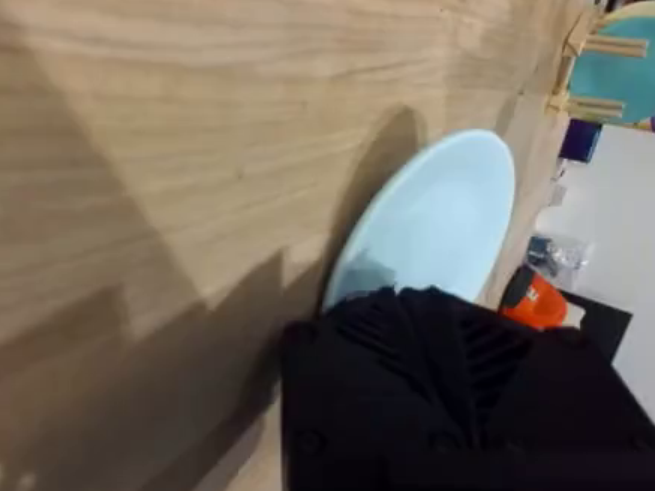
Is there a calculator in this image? no
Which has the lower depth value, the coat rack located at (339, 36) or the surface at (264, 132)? I don't see the coat rack anywhere in the frame.
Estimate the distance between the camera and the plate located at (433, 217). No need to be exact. 0.21m from the camera.
